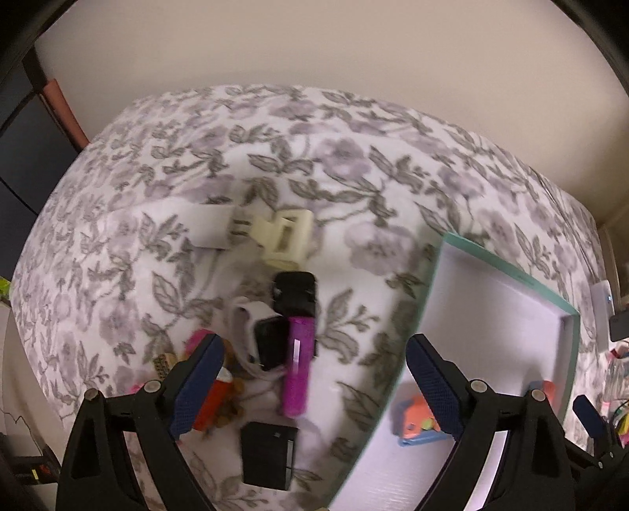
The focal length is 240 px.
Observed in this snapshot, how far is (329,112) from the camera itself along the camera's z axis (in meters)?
0.31

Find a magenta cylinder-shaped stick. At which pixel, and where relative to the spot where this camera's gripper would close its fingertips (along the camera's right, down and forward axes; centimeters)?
(298, 365), offset (-1.0, 3.3, 3.1)

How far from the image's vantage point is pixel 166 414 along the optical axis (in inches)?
2.25

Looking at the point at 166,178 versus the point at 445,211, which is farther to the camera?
the point at 166,178

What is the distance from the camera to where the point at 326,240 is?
227 millimetres

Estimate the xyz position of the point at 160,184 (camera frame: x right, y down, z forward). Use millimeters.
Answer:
(-214, -120, 274)

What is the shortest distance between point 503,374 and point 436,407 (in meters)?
0.17

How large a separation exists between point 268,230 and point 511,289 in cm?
26.0

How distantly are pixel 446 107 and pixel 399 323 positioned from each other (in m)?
0.36

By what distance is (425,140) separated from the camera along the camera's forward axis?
283mm

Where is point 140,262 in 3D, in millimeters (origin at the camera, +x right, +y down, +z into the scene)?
(-199, -8, 226)

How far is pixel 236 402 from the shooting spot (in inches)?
6.70

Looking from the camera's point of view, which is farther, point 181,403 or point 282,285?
point 282,285

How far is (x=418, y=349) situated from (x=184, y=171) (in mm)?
336

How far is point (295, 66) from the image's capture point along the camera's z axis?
12.83 inches

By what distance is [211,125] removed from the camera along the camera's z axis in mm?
319

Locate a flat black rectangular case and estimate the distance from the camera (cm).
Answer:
[268, 453], 13.2 cm

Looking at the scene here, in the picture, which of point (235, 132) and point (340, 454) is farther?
point (235, 132)

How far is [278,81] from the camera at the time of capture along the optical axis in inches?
14.16
